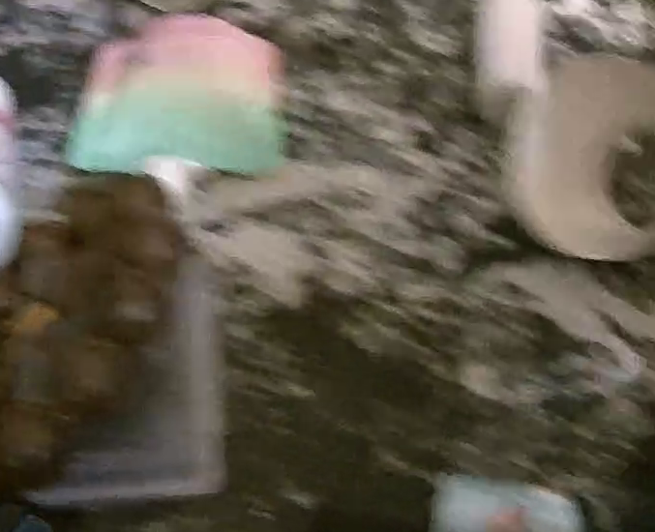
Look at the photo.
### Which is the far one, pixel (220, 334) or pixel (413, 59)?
Pixel (413, 59)

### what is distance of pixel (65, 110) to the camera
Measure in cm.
23.1 centimeters

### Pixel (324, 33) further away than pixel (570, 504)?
Yes

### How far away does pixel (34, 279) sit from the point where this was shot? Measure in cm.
16.4 centimeters

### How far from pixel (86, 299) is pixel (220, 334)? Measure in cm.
4.0 centimeters

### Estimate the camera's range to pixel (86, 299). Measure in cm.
16.1 centimeters

